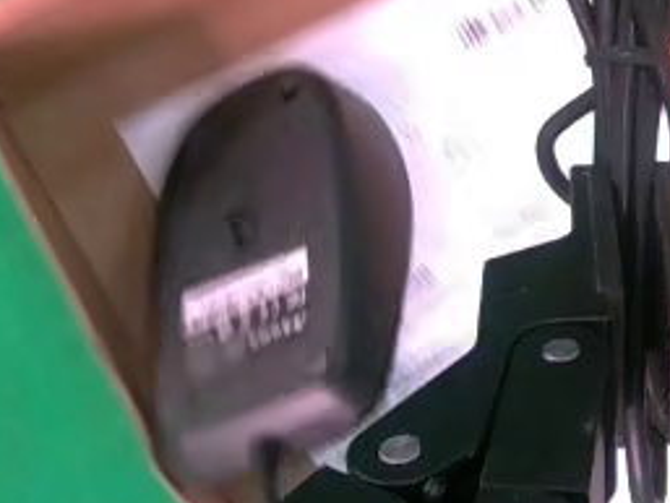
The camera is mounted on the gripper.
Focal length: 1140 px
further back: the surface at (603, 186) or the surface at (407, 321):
The surface at (407, 321)
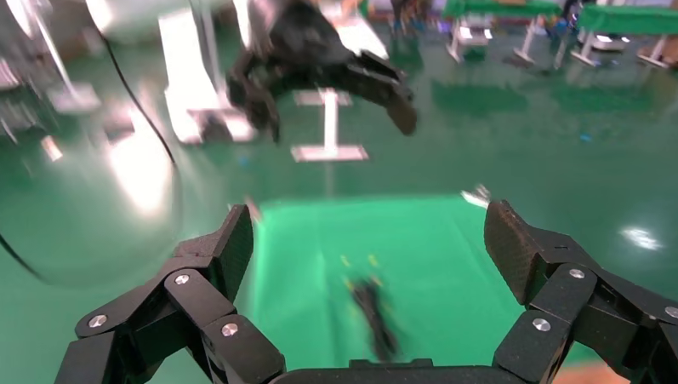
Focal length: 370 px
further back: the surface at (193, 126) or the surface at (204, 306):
The surface at (193, 126)
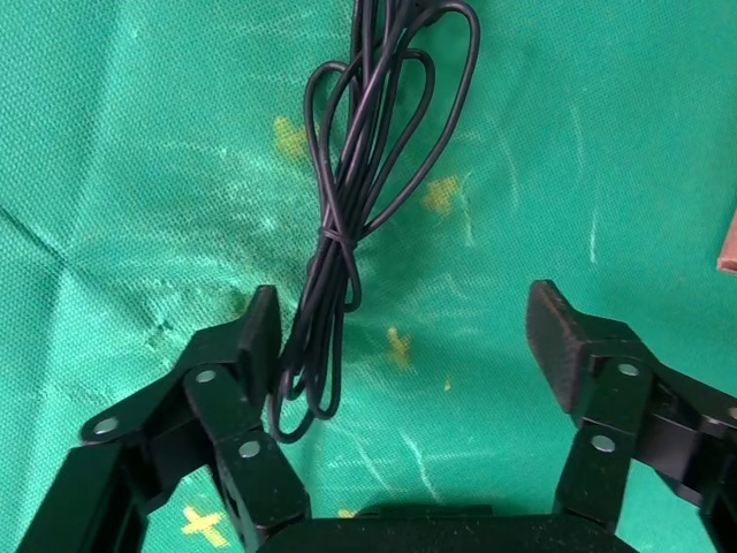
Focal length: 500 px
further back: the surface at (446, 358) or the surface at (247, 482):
The surface at (446, 358)
